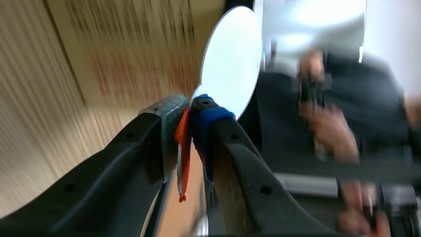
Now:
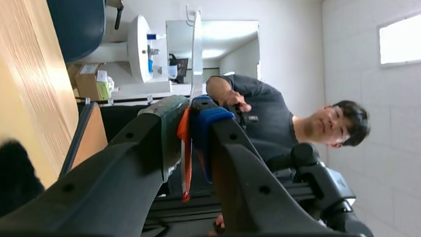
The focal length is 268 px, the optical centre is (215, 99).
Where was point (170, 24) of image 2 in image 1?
[267, 3]
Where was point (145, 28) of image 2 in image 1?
hidden
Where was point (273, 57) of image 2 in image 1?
[381, 40]
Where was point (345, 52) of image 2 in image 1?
out of view
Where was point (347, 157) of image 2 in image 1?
out of view
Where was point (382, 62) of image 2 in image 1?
out of view
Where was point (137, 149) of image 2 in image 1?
on the gripper
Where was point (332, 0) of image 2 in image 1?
out of view
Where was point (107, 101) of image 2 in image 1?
hidden
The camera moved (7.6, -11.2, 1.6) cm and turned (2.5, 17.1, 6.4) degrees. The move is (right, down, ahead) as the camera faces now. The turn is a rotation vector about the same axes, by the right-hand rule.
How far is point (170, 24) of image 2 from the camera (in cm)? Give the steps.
In image 1: (267, 3)
Lens distortion: small
With the camera's turn undone = (267, 3) rotated by (-2.5, -17.1, -6.4) degrees = (176, 16)
Parallax in y = 16 − 24 = -8 px, too small to triangulate
Depth by eye ≈ 258.5 cm
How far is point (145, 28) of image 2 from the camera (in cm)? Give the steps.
In image 1: hidden, so can't triangulate
Depth by eye ≈ 232.8 cm
